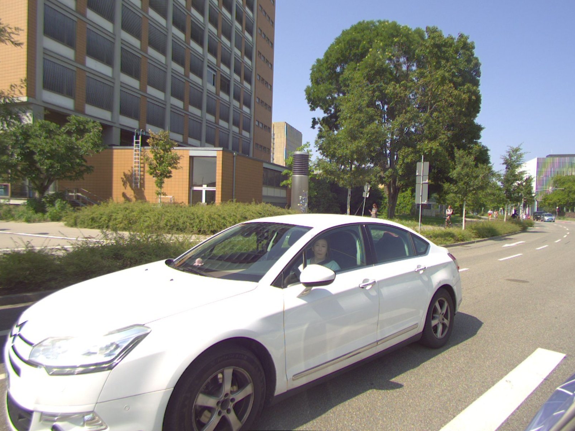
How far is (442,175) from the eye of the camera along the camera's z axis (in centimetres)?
3377

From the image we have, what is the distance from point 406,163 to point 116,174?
2275 cm

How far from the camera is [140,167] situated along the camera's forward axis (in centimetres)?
2569

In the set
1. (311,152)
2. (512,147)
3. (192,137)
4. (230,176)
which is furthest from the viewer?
(192,137)

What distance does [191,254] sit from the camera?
149 inches

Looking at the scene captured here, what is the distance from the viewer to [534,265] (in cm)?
1043

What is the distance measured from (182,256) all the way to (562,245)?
19.9 meters

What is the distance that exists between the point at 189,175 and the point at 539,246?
2070 cm

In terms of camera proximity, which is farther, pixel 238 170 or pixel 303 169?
pixel 238 170

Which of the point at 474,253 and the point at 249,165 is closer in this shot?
the point at 474,253

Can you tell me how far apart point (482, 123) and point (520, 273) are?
84.9 ft

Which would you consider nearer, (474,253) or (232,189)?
(474,253)

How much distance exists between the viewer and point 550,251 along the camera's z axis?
14429 millimetres

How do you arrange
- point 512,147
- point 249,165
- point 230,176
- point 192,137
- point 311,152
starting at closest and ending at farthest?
point 311,152 → point 230,176 → point 249,165 → point 512,147 → point 192,137

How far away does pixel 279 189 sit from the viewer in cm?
3410

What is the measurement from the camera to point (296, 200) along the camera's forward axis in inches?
768

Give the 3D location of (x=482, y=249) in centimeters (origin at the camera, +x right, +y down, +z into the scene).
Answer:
(808, 137, 1501)

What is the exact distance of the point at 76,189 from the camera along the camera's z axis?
2696 centimetres

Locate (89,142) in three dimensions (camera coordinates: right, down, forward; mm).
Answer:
(-12117, -4307, 21519)

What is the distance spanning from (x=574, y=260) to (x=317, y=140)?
914 cm

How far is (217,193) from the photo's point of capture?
2439 centimetres

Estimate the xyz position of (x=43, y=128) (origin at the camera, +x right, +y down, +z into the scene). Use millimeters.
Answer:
(-14794, -5082, 21310)

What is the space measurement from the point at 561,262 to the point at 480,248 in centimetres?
435
